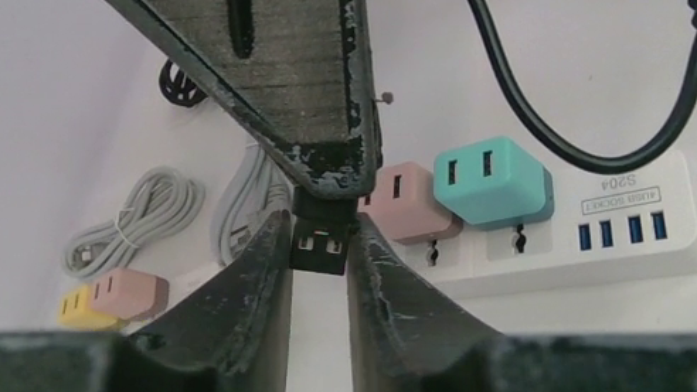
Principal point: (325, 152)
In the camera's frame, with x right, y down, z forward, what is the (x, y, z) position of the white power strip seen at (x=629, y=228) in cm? (13.1, 3.3, 26.1)
